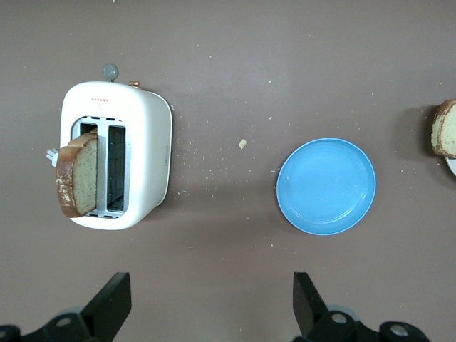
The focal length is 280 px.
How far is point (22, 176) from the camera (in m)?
0.57
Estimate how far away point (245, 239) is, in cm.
59.0
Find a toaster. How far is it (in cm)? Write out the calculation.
Location: (130, 119)
Endpoints: (111, 229), (118, 83)
Span in pixels = √((118 - 111)² + (229 - 83)²) = 146 px
Physical span ≈ 21.6 cm
Distance from the camera = focal length × physical span / span in pixels = 280 × 21.6 / 146 = 41.4 cm
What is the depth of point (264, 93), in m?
0.54
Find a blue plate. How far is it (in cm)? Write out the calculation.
Location: (326, 177)
Endpoints: (276, 186), (375, 186)
Span in pixels = 375 - 276 = 99 px
Physical span ≈ 19.7 cm
Distance from the camera = focal length × physical span / span in pixels = 280 × 19.7 / 99 = 55.7 cm
